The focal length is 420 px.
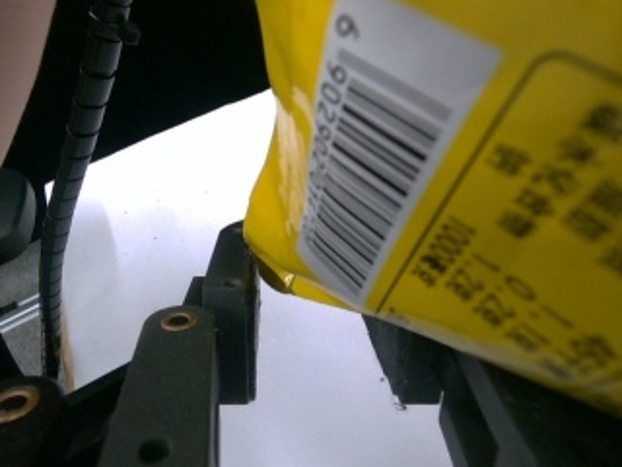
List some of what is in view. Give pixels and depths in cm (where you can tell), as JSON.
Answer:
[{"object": "bag", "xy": [409, 166], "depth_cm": 5.0}, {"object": "black cable", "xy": [74, 166]}]

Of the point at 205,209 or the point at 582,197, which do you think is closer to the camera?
the point at 582,197

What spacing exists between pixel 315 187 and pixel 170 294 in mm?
217

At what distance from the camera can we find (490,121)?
4.2 cm

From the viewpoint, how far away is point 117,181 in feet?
1.12

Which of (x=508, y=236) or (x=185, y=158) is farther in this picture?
(x=185, y=158)

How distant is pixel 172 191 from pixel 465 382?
0.945 ft

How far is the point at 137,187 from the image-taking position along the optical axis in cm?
33.3

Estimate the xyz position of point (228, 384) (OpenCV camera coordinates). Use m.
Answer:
(-0.017, 0.030, 0.083)

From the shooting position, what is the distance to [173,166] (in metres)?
0.34

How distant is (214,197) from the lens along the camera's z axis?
12.18 inches

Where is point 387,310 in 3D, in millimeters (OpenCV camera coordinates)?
(12, 12, 67)

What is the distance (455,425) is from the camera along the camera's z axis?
0.243 ft

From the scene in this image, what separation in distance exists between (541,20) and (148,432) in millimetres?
59

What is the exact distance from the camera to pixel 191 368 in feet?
0.20

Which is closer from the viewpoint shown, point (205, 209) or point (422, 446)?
point (422, 446)

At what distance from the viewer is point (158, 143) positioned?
0.37m
